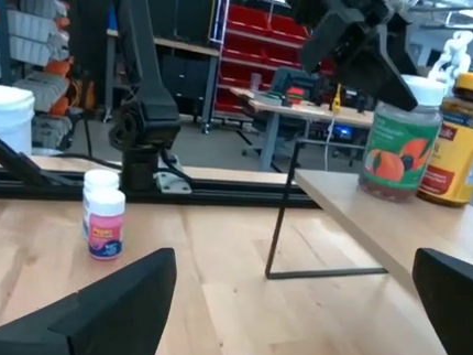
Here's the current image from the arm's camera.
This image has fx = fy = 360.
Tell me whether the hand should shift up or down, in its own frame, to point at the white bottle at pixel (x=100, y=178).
Down.

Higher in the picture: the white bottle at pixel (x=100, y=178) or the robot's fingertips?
The white bottle at pixel (x=100, y=178).

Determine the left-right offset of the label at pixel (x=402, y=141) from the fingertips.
Right by 122 mm.

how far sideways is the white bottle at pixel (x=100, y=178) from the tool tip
Left by 206 mm.

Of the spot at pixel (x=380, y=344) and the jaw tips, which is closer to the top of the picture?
The jaw tips.

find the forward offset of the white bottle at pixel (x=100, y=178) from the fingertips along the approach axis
Roughly 319 mm.

